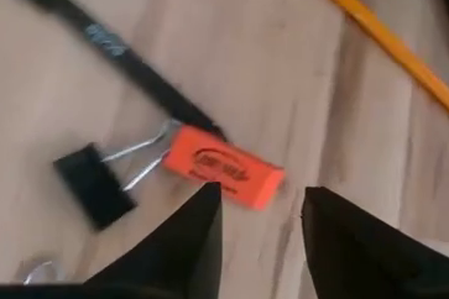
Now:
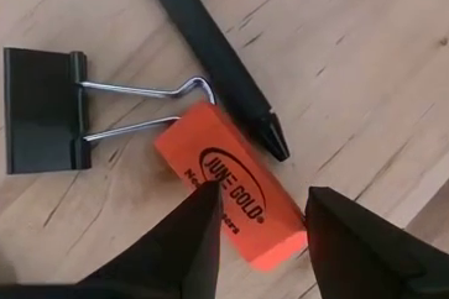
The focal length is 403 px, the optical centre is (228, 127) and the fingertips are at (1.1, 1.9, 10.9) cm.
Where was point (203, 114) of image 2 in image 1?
[183, 134]
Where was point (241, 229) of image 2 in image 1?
[238, 189]
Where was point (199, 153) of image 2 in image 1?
[192, 157]
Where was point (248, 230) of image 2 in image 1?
[242, 188]
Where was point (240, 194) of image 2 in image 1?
[227, 168]
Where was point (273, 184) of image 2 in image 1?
[243, 154]
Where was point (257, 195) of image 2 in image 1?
[238, 165]
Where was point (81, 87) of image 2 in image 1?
[103, 163]
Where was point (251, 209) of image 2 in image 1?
[238, 174]
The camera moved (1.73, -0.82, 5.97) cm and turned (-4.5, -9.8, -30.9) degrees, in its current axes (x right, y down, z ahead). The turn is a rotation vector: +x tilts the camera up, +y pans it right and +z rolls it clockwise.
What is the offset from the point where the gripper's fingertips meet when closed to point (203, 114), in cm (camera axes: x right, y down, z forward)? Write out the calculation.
In image 1: (183, 134)
Lens distortion: small
Corrected for the turn = (183, 134) rotated by (4.5, 9.8, 30.9) degrees = (260, 98)
Disparity in x = 260 - 203 = 57 px
Pixels from centre = 260 - 228 = 32 px
Depth = (focal length · move right - pixels from centre · move ahead) / disparity = (403 · 1.73 - 32 · 5.97) / 57 = (697.19 - 191.04) / 57 = 506.15 / 57 = 8.9 cm
Right of the camera = (x - centre x) · depth / focal length = (203 - 228) · 8.9 / 403 = -0.6 cm
Down from the camera = (y - centre y) · depth / focal length = (114 - 127) · 8.9 / 403 = -0.3 cm
Offset = (right, down, depth) - fingertips = (-0.6, -0.3, 8.9) - (1.1, 1.9, 10.9) = (-1.7, -2.2, -2.0) cm
Would the fingertips close on that exact spot? no
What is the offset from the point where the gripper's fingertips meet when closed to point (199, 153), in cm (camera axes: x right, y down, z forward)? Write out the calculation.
In image 1: (192, 157)
Lens distortion: small
Corrected for the turn = (192, 157) rotated by (4.5, 9.8, 30.9) degrees = (256, 122)
Disparity in x = 256 - 199 = 57 px
Pixels from centre = 256 - 228 = 28 px
Depth = (focal length · move right - pixels from centre · move ahead) / disparity = (403 · 1.73 - 28 · 5.97) / 57 = (697.19 - 167.16) / 57 = 530.03 / 57 = 9.3 cm
Right of the camera = (x - centre x) · depth / focal length = (199 - 228) · 9.3 / 403 = -0.7 cm
Down from the camera = (y - centre y) · depth / focal length = (153 - 127) · 9.3 / 403 = 0.6 cm
Offset = (right, down, depth) - fingertips = (-0.7, 0.6, 9.3) - (1.1, 1.9, 10.9) = (-1.8, -1.3, -1.6) cm
Would the fingertips close on that exact spot? maybe
